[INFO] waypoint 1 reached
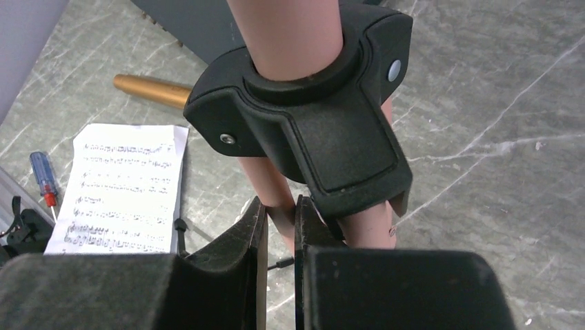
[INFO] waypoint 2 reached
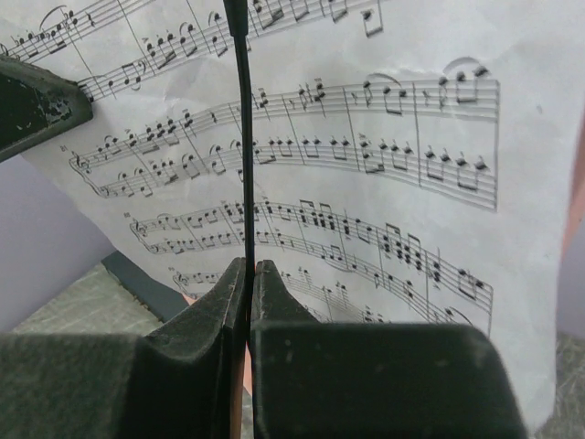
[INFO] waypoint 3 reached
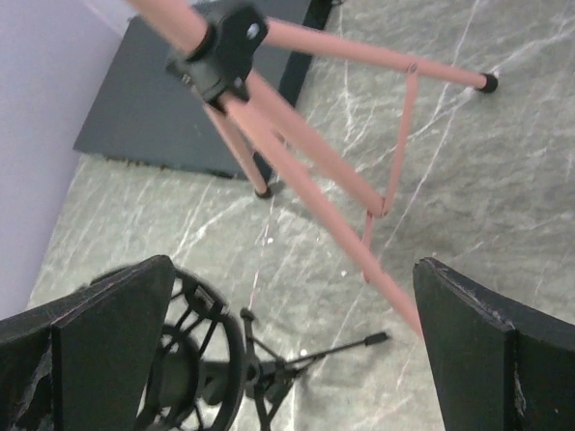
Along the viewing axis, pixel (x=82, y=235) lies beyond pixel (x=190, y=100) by 121 mm.
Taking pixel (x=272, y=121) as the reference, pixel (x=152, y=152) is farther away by 374 mm.
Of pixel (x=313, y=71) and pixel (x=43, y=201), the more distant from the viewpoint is pixel (x=43, y=201).
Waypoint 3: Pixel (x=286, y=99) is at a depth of 553 mm.
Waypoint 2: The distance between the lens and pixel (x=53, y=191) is 850 mm.
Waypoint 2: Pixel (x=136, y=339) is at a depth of 33 mm.
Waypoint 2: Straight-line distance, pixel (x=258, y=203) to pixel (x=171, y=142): 45 mm.
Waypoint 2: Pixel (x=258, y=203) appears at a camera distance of 174 mm.
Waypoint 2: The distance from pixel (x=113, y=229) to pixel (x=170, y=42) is 108 mm.
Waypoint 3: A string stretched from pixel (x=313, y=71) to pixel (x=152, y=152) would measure 270 mm.
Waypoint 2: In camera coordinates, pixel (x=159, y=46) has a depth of 135 mm.
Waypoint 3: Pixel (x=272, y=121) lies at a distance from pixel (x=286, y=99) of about 298 mm.
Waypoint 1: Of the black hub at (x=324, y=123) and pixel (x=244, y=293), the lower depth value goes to pixel (x=244, y=293).
